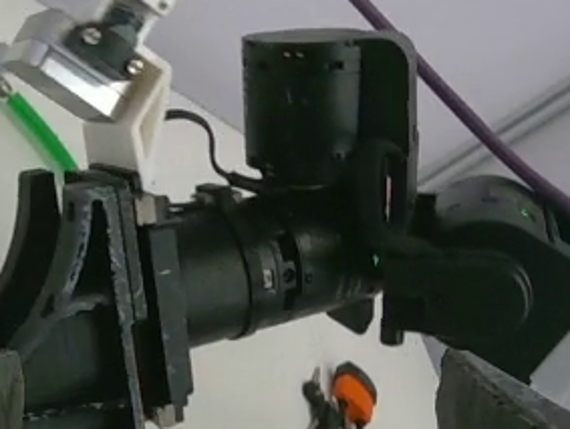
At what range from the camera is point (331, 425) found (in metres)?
0.643

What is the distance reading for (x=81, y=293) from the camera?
26.7cm

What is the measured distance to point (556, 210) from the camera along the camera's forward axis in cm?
34.3

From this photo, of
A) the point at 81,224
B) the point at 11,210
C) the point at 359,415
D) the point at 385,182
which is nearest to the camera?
the point at 81,224

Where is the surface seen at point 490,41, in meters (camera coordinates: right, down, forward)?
(0.226, -0.191, 0.909)

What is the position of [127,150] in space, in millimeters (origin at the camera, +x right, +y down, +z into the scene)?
(-56, -23, 281)

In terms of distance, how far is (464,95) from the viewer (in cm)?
96.5

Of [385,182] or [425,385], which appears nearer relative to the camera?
[385,182]

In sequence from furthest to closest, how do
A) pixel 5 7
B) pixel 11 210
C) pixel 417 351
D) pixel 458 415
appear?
pixel 417 351 > pixel 5 7 > pixel 11 210 > pixel 458 415

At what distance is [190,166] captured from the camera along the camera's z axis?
2.340 ft

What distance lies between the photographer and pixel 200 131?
2.540 feet

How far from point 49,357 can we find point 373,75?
0.523 feet

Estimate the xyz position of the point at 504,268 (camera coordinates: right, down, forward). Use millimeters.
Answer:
(79, 20, 292)

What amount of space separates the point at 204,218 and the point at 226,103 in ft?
1.836

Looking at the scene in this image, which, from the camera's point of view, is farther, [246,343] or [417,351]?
[417,351]

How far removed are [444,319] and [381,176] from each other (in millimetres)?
60

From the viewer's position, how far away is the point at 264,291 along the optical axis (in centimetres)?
30.9

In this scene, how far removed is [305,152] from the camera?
1.023 feet

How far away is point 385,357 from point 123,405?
0.597 m

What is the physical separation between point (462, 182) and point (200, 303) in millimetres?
129

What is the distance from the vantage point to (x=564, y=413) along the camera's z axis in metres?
0.109

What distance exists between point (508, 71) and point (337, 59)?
712mm

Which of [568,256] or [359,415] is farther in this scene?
[359,415]
